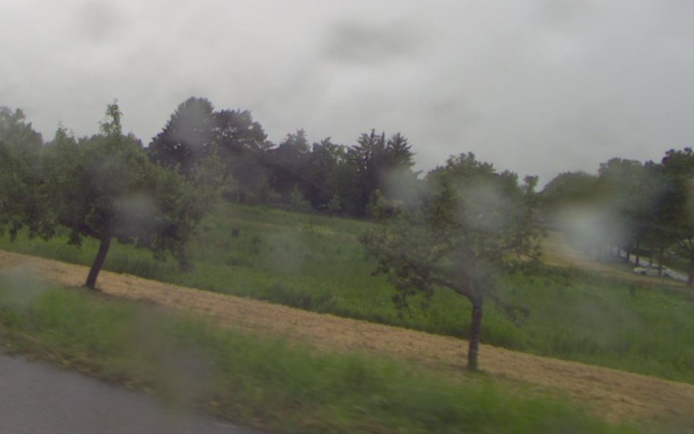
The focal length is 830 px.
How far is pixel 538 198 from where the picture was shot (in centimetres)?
1827

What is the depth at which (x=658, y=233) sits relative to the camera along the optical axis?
79287mm

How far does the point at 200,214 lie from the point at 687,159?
221 ft

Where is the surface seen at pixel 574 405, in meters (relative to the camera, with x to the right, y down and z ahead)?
(4.01, 3.27, 16.16)

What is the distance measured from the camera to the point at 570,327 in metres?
29.8

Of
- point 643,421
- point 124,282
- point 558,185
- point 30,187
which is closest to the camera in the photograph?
point 643,421

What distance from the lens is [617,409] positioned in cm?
1648

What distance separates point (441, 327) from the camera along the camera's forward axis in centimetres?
2950

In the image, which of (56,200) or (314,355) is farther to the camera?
(56,200)

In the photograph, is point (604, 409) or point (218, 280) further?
point (218, 280)

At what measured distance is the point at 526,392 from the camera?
16559mm

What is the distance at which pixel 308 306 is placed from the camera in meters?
31.1

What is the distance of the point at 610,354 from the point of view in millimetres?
29678

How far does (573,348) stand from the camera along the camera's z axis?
28.8m

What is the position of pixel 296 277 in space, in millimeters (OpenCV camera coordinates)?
(-2327, 2573, 36846)

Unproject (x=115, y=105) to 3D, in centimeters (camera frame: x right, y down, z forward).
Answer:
(-563, -261, 1962)

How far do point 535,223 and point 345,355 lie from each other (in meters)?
4.72

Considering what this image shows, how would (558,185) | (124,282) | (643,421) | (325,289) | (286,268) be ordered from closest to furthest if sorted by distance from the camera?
(643,421), (558,185), (124,282), (325,289), (286,268)

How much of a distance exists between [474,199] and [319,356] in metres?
4.96

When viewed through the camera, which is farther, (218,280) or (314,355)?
(218,280)

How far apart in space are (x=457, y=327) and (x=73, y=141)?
1429 centimetres

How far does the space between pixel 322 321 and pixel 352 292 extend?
750 centimetres

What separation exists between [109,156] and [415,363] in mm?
8511
